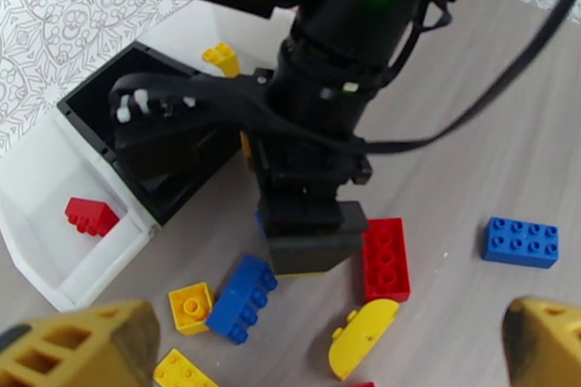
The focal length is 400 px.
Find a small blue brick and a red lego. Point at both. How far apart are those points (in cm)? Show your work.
Small blue brick: pixel (515, 242), depth ≈ 27.5 cm
Red lego: pixel (383, 252), depth ≈ 27.8 cm
Gap across the image ≈ 10.7 cm
Depth gap = 27.8 - 27.5 = 0.3 cm
Distance = √(gap across the image² + depth gap²) = √(10.7² + 0.3²) = 10.7 cm
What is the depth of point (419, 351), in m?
0.245
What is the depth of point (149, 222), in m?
0.293
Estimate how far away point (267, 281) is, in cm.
26.9
